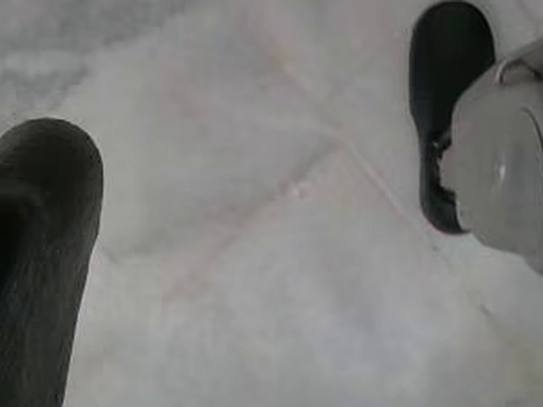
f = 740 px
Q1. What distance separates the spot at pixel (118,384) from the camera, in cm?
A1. Looks like 70.8 centimeters.

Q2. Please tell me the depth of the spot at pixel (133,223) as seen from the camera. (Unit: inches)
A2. Looks like 26.5 inches.

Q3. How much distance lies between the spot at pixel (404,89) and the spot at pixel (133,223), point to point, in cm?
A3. I get 26.8 centimeters.

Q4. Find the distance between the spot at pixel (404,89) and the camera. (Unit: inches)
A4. Around 24.0 inches.

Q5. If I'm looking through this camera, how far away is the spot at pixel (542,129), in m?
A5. Its depth is about 0.243 meters.

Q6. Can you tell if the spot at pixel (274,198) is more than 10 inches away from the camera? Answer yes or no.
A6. Yes

